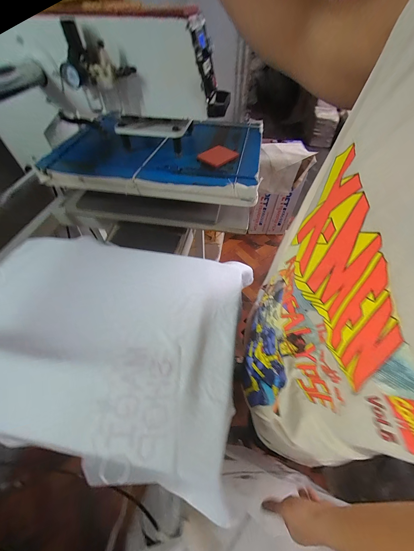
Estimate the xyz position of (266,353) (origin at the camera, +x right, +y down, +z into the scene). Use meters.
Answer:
(0.089, 0.118, 0.324)

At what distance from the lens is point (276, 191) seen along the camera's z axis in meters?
1.575

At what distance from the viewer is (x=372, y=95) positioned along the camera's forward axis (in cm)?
19.3

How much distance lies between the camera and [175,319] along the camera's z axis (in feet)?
1.460

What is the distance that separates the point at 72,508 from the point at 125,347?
127.1cm

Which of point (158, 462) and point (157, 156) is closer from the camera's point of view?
point (158, 462)

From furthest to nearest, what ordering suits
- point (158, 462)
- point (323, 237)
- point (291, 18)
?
point (291, 18) > point (158, 462) > point (323, 237)

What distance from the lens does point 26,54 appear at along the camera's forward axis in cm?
49.5

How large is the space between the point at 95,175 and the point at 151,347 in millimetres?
478

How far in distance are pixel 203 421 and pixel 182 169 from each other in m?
0.554

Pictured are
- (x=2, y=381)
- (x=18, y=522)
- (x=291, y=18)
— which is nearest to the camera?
(x=2, y=381)

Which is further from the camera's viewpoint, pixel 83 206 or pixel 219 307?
pixel 83 206

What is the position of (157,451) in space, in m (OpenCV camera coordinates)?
(-0.073, 0.261, 0.318)

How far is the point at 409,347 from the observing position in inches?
5.59

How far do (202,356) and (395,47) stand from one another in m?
0.443

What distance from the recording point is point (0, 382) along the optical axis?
380 mm

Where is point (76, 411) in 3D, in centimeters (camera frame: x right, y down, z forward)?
(-20.8, 21.7, 34.4)

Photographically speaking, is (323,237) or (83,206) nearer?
(323,237)

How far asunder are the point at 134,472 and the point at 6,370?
29.4 centimetres

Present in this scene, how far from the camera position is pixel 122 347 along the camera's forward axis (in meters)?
0.405

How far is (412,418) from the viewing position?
0.145m

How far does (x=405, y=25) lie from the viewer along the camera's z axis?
0.569 ft

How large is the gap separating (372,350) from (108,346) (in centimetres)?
40.0
